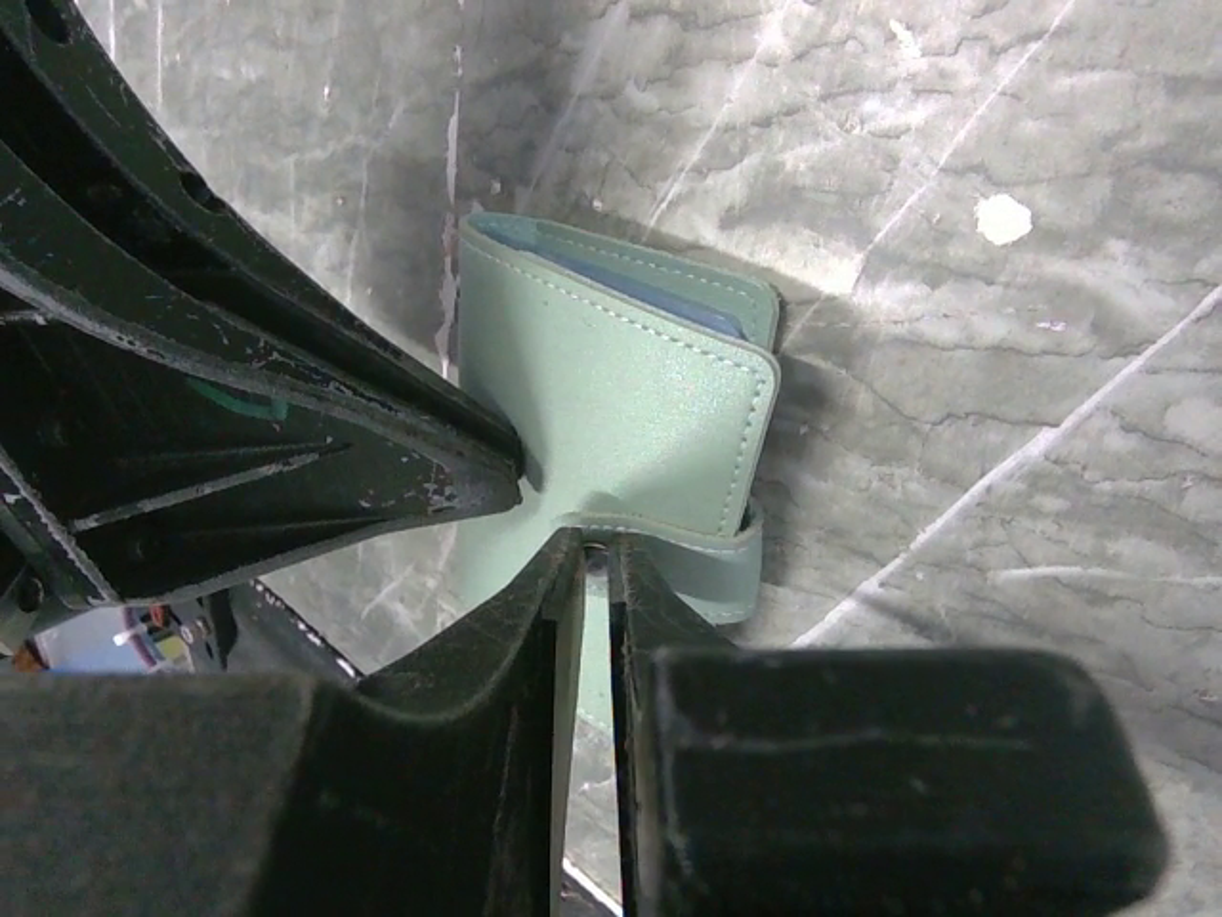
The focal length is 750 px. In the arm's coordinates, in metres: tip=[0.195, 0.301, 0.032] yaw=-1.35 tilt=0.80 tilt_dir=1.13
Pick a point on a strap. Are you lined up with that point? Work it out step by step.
Strap: at (736, 566)
Where the gripper would land if it went straight down: (622, 530)
Gap right in the image ~ 0.023 m
Gap up in the image ~ -0.002 m
Image right, in the arm's axes = (cos(yaw), sin(yaw)) = (cos(-1.35), sin(-1.35)) = (0.219, -0.976)
Image up, in the arm's axes = (-sin(yaw), cos(yaw)) = (0.976, 0.219)
Move = gap right * image right + gap up * image up = 0.023 * (0.219, -0.976) + (-0.002) * (0.976, 0.219) = (0.003, -0.023) m
New position = tip + move = (0.195, 0.301) + (0.003, -0.023) = (0.198, 0.278) m
Distance to move = sqrt(0.003**2 + (-0.023)**2) = 0.023 m
Lined up (within 0.02 m)? 0.023 >= 0.02, so no
